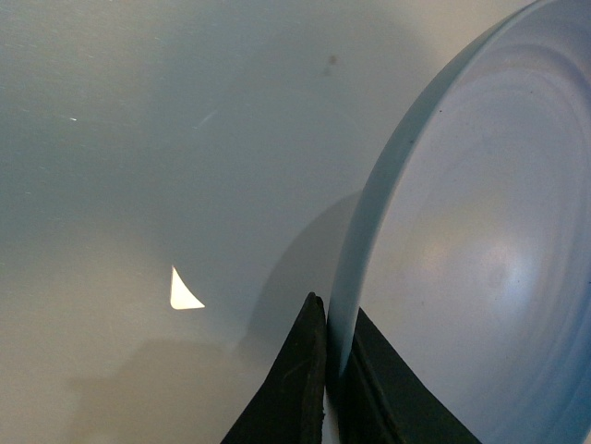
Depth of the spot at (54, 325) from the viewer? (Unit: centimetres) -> 14.1 cm.
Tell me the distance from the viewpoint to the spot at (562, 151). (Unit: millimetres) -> 158 mm.
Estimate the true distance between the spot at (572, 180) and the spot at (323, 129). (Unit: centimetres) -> 11.8 cm.
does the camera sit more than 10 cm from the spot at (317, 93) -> Yes.
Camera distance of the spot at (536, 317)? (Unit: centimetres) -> 18.0 cm.
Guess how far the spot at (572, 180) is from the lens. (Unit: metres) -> 0.168 m.
